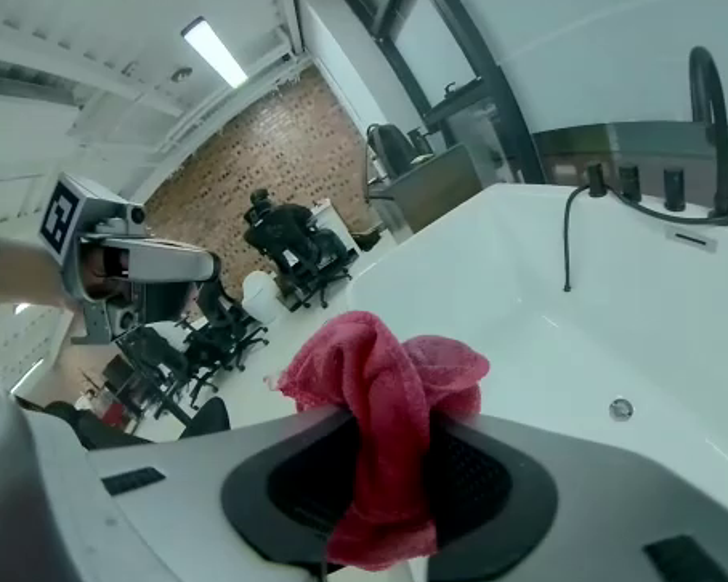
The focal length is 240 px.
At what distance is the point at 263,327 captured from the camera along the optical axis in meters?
2.83

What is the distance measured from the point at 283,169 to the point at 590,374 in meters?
3.30

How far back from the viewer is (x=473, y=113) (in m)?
1.25

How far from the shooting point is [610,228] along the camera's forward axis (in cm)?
38.9

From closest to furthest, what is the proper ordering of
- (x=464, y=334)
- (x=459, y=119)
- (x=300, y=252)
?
(x=464, y=334) < (x=459, y=119) < (x=300, y=252)

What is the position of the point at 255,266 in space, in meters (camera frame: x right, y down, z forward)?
(-1.447, -0.313, 3.166)

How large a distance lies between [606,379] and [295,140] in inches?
133.27

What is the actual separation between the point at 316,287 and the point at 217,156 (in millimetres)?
2046

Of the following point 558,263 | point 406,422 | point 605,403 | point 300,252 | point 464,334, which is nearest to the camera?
point 406,422

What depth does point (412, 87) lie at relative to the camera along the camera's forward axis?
5.036 ft

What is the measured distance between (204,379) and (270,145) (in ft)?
9.14

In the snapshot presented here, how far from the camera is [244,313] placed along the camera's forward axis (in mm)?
2667

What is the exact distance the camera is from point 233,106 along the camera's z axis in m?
2.32

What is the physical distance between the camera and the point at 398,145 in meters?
1.22

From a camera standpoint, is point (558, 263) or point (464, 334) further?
point (464, 334)

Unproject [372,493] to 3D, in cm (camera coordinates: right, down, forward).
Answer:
(0.1, 8.9, 9.0)

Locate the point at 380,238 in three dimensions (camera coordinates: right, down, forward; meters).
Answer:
(0.203, -0.665, 2.996)

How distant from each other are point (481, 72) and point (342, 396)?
1.48 meters

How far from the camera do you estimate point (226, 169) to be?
2.64 metres

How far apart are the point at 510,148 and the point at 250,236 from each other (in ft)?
6.99

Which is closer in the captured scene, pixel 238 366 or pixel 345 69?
pixel 345 69

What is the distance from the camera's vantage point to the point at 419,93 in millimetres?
1547

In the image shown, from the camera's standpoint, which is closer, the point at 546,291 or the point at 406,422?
the point at 406,422
